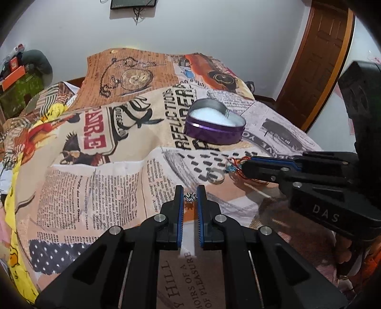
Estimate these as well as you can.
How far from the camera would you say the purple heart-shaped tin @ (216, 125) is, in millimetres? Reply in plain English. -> Seen from the camera, the purple heart-shaped tin @ (216, 125) lies at a depth of 201 millimetres.
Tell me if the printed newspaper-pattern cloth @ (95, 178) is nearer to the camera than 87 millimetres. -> no
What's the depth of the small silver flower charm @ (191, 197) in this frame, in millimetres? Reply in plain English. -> The depth of the small silver flower charm @ (191, 197) is 133 millimetres.
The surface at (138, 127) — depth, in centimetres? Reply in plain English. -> From where the picture was taken, the surface at (138, 127) is about 21.6 centimetres away.
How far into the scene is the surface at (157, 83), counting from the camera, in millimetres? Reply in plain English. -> The range from the camera to the surface at (157, 83) is 468 millimetres.
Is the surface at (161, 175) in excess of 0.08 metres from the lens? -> yes
